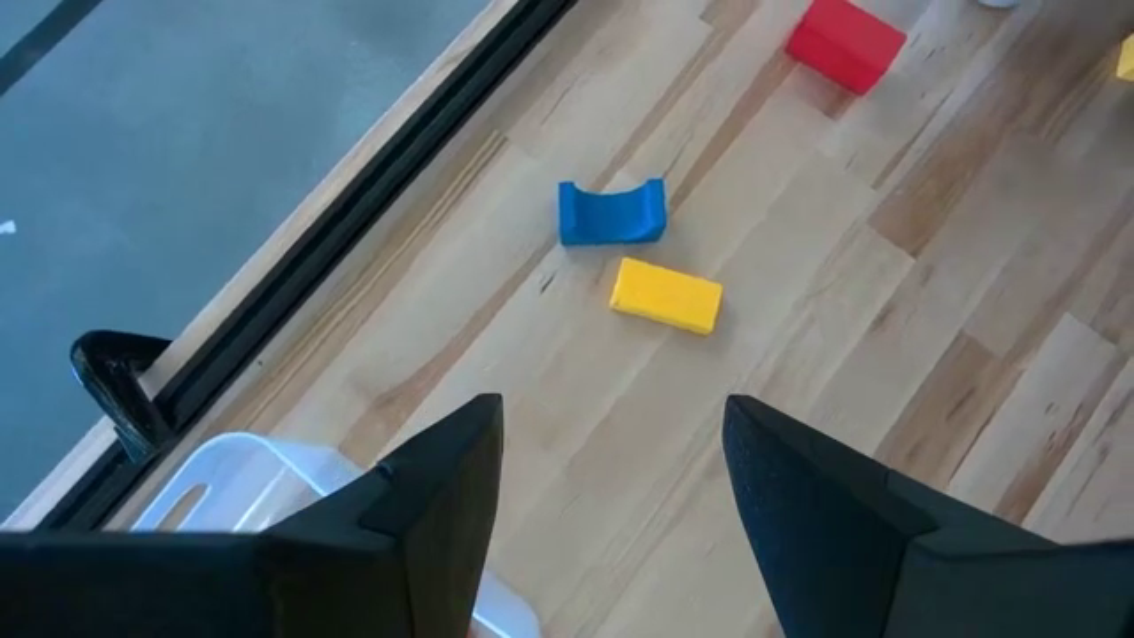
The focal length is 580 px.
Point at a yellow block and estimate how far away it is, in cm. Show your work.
Location: (660, 293)
Opposite edges: (617, 282), (717, 310)
Size in pixels = √((717 - 617)² + (310 - 282)²) = 104 px
Actual size ≈ 6.1 cm
Distance from the camera = focal length · actual size / size in pixels = 580 · 6.1 / 104 = 34.0 cm
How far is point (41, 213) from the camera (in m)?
1.286
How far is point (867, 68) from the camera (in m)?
0.346
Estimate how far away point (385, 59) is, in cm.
135.1
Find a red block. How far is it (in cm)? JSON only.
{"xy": [844, 43], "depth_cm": 34.4}
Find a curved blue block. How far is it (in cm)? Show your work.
Location: (621, 218)
Opposite edges: (561, 214), (665, 210)
Size in pixels = √((665 - 561)² + (214 - 210)²) = 104 px
Actual size ≈ 6.0 cm
Distance from the camera = focal length · actual size / size in pixels = 580 · 6.0 / 104 = 33.5 cm
